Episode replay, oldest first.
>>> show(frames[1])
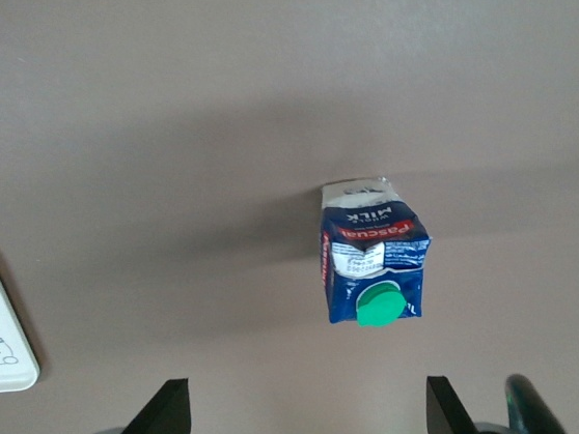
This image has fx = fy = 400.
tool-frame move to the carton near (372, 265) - right by 3.6 cm, up by 3.1 cm, forward by 9.7 cm
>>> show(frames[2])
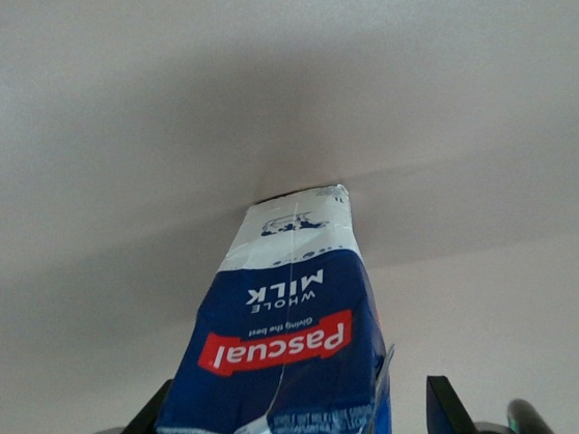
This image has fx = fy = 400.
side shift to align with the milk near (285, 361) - left by 0.6 cm
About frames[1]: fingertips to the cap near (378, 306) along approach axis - 10.1 cm
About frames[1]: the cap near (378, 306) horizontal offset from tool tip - right by 4.0 cm
